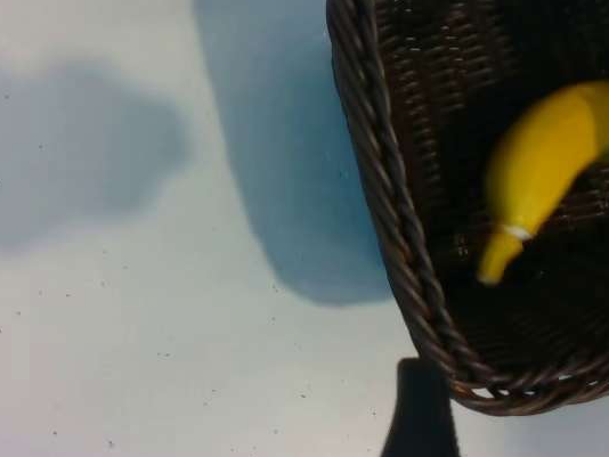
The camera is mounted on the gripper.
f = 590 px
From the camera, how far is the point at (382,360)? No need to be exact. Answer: 13 in.
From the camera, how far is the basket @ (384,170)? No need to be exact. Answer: 9 in.
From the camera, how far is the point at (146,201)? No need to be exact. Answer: 12 in.
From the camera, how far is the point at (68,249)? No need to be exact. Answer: 11 in.
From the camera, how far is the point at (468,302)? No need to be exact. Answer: 12 in.
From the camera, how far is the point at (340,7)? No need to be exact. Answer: 8 in.
